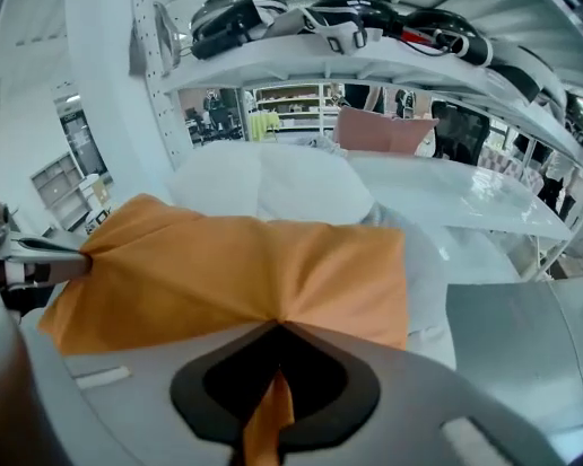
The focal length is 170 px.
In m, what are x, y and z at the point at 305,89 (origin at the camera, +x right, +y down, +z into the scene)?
(0.408, -3.734, 3.732)

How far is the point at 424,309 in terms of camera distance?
0.241 metres

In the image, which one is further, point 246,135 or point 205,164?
point 246,135

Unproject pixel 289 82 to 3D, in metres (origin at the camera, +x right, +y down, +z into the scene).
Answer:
(0.001, -0.745, 0.696)

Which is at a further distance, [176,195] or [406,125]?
[406,125]

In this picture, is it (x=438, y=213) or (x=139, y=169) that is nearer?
(x=139, y=169)

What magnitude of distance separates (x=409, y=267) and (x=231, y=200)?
1.209 ft

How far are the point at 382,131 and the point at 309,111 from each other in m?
4.096

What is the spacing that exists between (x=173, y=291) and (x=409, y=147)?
1.208m

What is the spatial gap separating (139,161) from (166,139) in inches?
4.14

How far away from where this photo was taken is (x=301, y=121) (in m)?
3.909

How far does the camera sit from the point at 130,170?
0.372 meters

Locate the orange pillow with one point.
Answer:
(267, 428)

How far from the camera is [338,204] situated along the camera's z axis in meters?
0.320

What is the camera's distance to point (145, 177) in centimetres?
39.0

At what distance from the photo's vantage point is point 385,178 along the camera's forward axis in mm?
614

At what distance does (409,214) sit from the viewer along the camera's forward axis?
459 millimetres

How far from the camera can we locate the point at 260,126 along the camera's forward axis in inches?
131.41
